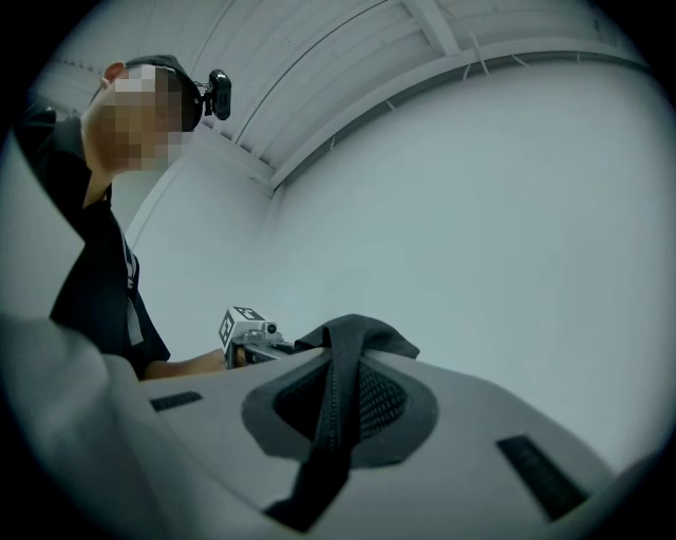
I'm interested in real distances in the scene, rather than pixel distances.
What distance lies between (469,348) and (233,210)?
1707 mm

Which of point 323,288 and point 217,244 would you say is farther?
point 217,244

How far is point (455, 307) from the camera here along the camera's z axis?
344mm

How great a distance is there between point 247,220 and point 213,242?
1.222ft

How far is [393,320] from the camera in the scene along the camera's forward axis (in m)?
0.434

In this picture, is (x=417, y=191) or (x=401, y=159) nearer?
(x=417, y=191)

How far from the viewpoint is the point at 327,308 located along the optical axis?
23.66 inches

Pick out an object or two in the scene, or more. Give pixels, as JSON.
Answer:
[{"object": "flat black band", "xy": [341, 363]}]

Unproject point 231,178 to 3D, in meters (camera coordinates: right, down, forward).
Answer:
(-1.042, -0.853, 1.204)

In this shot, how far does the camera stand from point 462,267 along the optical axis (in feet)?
1.198

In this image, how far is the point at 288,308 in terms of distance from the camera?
0.753 meters

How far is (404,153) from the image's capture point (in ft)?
2.106

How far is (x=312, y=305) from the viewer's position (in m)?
0.661

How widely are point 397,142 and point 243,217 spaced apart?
4.400ft

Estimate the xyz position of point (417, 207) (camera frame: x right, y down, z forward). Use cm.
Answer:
(26.4, -21.9, 51.2)

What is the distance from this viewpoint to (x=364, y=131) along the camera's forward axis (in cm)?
94.9

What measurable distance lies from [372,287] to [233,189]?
5.040 ft

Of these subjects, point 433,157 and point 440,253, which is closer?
point 440,253
